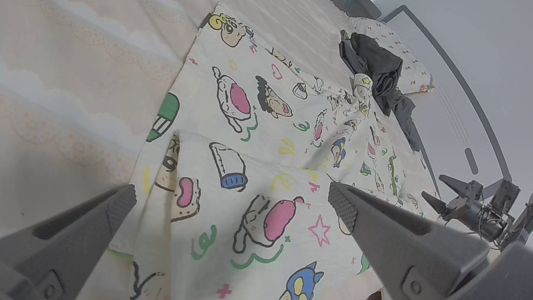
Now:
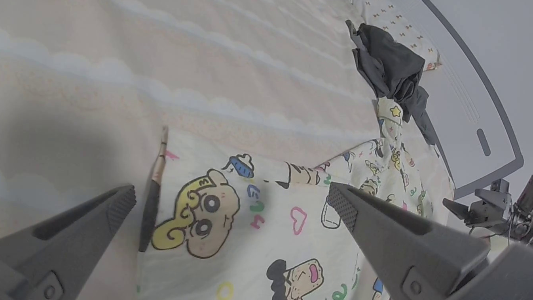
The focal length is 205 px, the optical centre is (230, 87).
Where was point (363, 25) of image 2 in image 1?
[354, 34]
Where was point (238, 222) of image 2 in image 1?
[243, 41]
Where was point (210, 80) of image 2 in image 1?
[235, 4]
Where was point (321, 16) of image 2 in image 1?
[317, 17]
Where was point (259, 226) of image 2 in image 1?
[253, 53]
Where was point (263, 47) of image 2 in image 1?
[266, 8]
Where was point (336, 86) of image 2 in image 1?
[317, 51]
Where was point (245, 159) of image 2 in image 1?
[249, 28]
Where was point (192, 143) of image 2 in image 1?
[227, 9]
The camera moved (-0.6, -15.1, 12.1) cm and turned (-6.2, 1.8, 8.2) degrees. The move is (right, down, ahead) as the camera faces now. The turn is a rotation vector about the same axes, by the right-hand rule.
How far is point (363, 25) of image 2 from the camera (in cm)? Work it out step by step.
Same point in image 1: (354, 34)
Lens distortion: too large to triangulate
Estimated depth: about 58.6 cm
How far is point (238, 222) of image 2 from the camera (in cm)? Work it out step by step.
Same point in image 1: (243, 41)
Lens distortion: too large to triangulate
Estimated depth: about 10.1 cm
